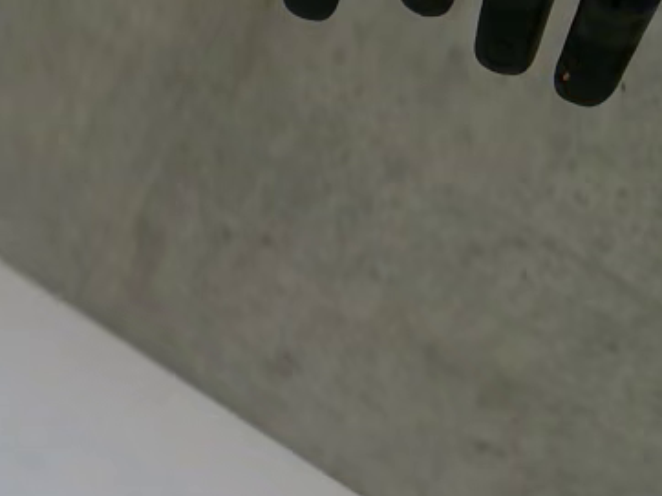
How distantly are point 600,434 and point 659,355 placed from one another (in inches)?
3.44

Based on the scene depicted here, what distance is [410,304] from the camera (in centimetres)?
68.0

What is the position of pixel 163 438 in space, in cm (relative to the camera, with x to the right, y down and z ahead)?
(-13.9, 15.8, 58.6)

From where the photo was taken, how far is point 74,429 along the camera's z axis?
524 millimetres

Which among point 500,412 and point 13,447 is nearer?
point 13,447

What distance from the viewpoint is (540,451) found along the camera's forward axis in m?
0.673

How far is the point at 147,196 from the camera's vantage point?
713 mm

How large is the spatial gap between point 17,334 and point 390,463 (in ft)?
1.207

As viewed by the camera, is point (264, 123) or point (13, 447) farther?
point (264, 123)

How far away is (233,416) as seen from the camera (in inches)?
27.97

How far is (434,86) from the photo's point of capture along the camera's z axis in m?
0.660

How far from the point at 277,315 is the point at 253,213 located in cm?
10.2

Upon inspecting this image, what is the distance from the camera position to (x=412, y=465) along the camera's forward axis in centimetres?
69.3

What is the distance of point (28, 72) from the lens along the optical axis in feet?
2.369

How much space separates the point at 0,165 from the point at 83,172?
3.76 inches

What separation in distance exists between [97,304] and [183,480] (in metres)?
0.259

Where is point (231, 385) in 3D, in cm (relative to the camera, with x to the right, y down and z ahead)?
(-10.1, 13.7, 71.5)

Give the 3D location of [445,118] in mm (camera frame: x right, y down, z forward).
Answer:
(102, -117, 661)

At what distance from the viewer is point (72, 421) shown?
533 millimetres

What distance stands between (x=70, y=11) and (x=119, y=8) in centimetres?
5.3
